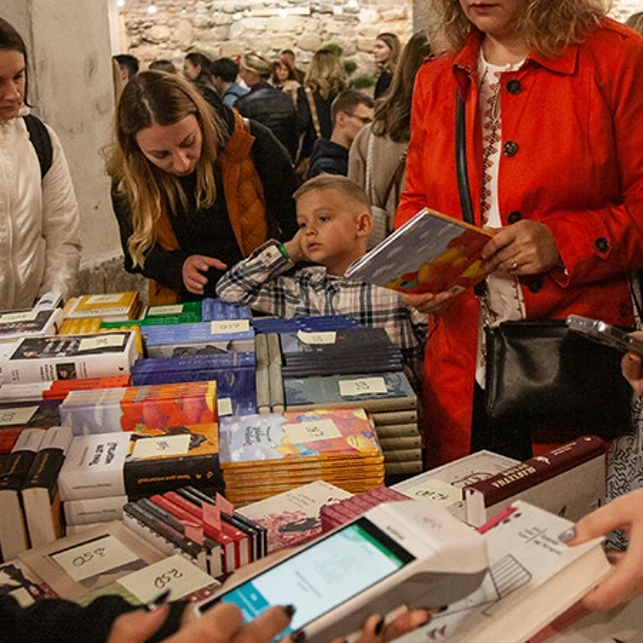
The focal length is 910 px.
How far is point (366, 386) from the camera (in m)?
2.170
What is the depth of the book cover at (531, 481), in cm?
153.2
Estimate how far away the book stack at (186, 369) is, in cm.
221.5
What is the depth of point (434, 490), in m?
1.632
